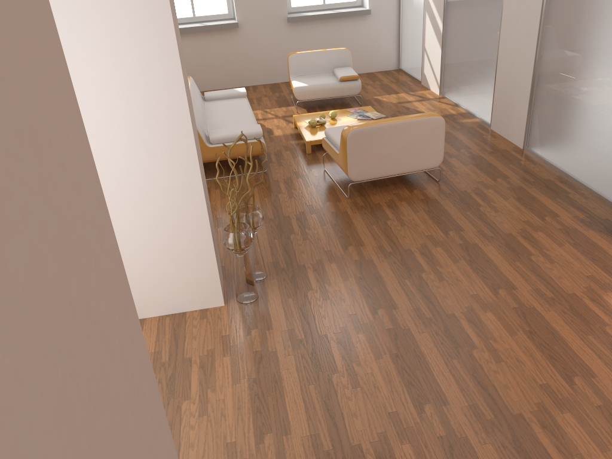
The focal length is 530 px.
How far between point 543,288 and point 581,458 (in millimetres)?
1283

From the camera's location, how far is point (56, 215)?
23.5 inches

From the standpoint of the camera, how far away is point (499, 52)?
5.67 m

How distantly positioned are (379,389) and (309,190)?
8.36 ft

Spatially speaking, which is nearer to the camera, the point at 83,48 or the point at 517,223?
the point at 83,48

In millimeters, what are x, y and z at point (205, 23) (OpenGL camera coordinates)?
(-1567, 3224, -8298)

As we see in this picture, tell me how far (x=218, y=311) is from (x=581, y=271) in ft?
7.96

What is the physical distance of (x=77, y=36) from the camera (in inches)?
102

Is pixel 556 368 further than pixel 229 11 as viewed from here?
No

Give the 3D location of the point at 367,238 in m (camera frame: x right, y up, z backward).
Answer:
(0.48, -0.07, -4.13)

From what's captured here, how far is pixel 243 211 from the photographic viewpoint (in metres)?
3.61

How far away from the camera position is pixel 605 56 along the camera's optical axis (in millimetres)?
4144

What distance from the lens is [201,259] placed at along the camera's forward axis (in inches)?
130

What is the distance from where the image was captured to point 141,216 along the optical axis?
3.10m

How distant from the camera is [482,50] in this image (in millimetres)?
6074

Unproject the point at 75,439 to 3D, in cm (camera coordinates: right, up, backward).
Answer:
(-24, -22, -56)

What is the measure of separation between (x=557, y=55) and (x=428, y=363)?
3328 millimetres

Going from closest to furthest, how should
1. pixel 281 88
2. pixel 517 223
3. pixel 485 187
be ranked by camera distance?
pixel 517 223 < pixel 485 187 < pixel 281 88

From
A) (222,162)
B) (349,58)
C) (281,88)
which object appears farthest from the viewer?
(281,88)

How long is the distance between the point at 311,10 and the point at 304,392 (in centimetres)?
736

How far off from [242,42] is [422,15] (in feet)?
9.17

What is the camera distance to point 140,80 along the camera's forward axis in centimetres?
275

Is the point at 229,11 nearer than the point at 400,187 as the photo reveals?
No
